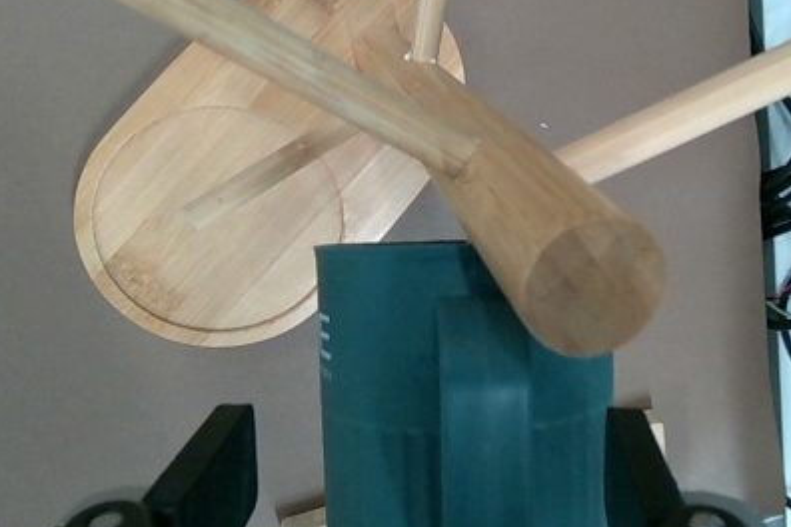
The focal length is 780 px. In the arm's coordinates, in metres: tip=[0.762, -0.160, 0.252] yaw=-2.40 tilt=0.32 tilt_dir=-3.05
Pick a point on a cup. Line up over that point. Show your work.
Cup: pixel (462, 484)
Where the gripper would land: (429, 466)
Error right in the picture ≈ 0.003 m
Error up in the picture ≈ 0.007 m, after correcting for the viewing angle (in raw pixels, the point is below the landing spot)
Picture right, in the arm's axes = (cos(yaw), sin(yaw)) = (cos(-2.40), sin(-2.40)) = (-0.737, -0.675)
Picture up, in the arm's axes = (-sin(yaw), cos(yaw)) = (0.675, -0.737)
Move = error right × picture right + error up × picture up = 0.003 × (-0.737, -0.675) + 0.007 × (0.675, -0.737) = (0.003, -0.007) m
New position = tip + move = (0.762, -0.160) + (0.003, -0.007) = (0.765, -0.167) m
Length of the move = √(0.003² + (-0.007)²) = 0.008 m
Lined up already (within 0.02 m)? 0.008 < 0.02, so yes
